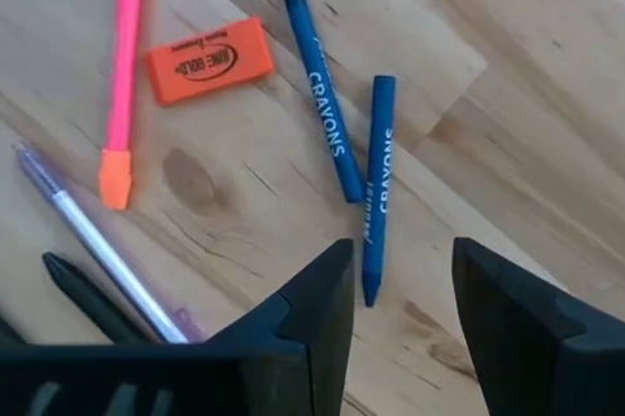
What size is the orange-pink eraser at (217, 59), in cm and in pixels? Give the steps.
True size ≈ 4.8 cm
Edge pixels: (151, 80), (266, 44)
Apparent size = √((266 - 151)² + (80 - 44)²) = 121 px
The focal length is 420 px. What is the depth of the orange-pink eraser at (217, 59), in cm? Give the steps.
Depth = focal length × true size / apparent size = 420 × 4.8 / 121 = 16.7 cm
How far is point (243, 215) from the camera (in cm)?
17.1
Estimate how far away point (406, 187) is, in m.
0.16
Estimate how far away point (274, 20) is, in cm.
16.0
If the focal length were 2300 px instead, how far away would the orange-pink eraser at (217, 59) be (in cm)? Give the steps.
Depth = focal length × true size / apparent size = 2300 × 4.8 / 121 = 91.2 cm
